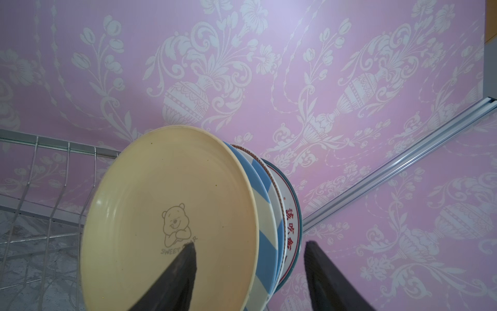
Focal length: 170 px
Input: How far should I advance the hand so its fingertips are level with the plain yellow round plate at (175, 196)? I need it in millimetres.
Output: 92 mm.
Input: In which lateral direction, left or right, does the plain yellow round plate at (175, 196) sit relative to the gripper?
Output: Left.
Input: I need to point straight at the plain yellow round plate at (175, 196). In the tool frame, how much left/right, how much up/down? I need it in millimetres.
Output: 81 mm left / 41 mm down.
